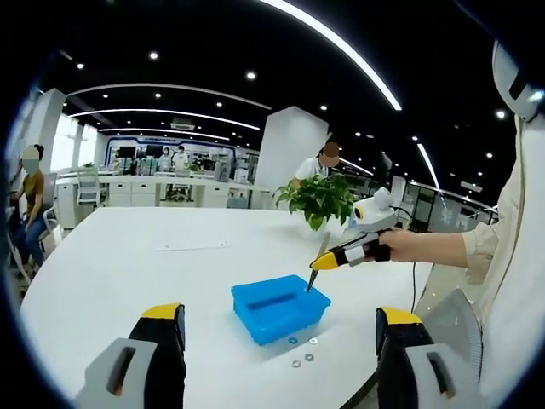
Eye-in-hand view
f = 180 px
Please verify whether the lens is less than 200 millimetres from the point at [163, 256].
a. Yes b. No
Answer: b.
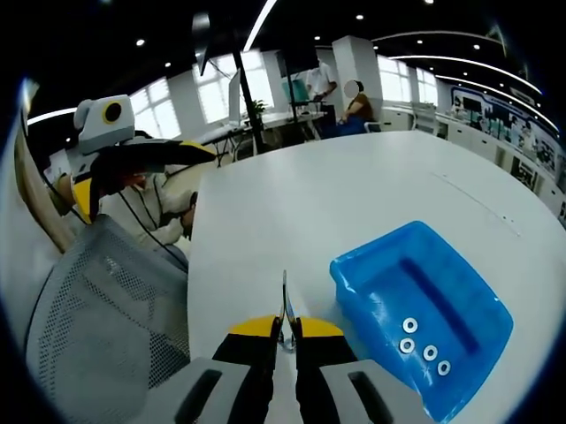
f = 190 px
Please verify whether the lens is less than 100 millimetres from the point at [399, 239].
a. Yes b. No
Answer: b.
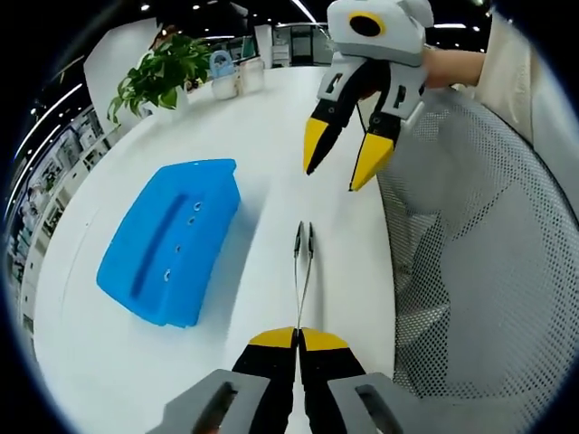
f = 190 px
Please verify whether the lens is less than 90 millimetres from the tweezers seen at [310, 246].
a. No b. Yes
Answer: a.
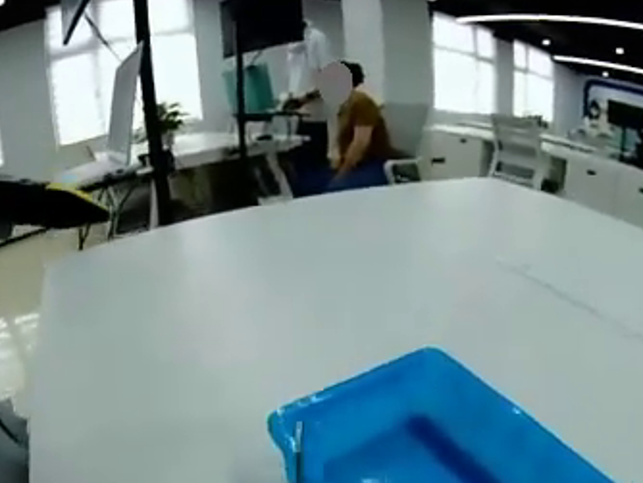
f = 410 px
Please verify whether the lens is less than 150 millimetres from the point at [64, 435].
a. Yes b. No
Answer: b.
